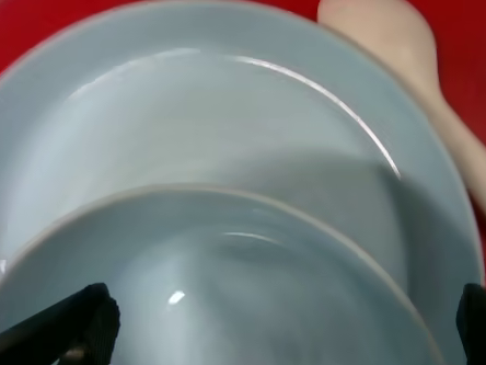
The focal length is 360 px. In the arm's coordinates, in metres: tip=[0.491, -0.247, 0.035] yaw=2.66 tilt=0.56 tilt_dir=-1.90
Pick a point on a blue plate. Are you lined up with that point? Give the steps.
Blue plate: pixel (192, 89)
Going straight down, the gripper lands at: (292, 283)
Gap right in the picture ≈ -0.037 m
Gap up in the picture ≈ 0.069 m
Picture right, in the arm's axes = (cos(yaw), sin(yaw)) = (cos(2.66), sin(2.66)) = (-0.886, 0.463)
Picture up, in the arm's axes = (-sin(yaw), cos(yaw)) = (-0.463, -0.886)
Move = gap right × picture right + gap up × picture up = -0.037 × (-0.886, 0.463) + 0.069 × (-0.463, -0.886) = (0.001, -0.078) m
New position = tip + move = (0.491, -0.247) + (0.001, -0.078) = (0.492, -0.325) m
Length of the move = √(0.001² + (-0.078)²) = 0.078 m
Lined up (within 0.02 m)? 0.078 ≥ 0.02, so no
